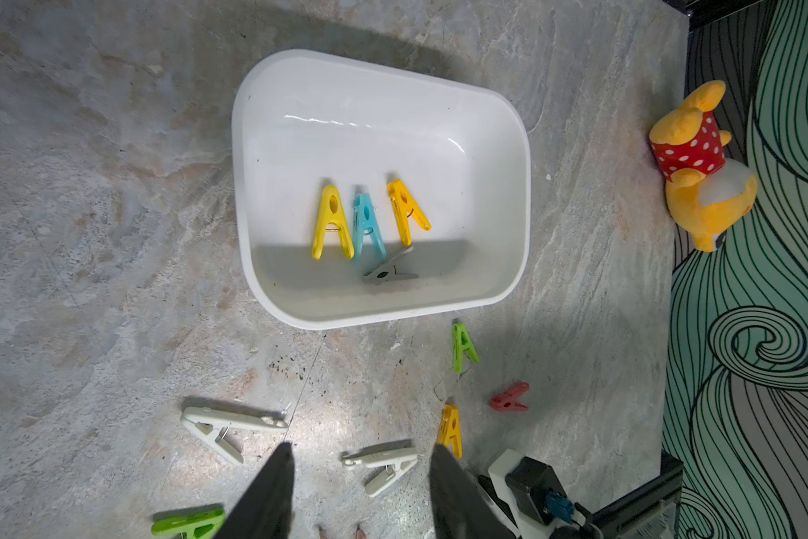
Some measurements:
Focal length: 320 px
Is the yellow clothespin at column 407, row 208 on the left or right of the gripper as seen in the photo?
right
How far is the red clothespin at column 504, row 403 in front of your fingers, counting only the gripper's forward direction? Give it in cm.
20.6 cm
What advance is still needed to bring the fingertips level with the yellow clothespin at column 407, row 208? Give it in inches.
8.9 in
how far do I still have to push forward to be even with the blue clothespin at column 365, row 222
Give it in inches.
8.2 in
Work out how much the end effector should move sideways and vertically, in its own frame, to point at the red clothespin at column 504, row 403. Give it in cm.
16.8 cm to the right and 20.6 cm down
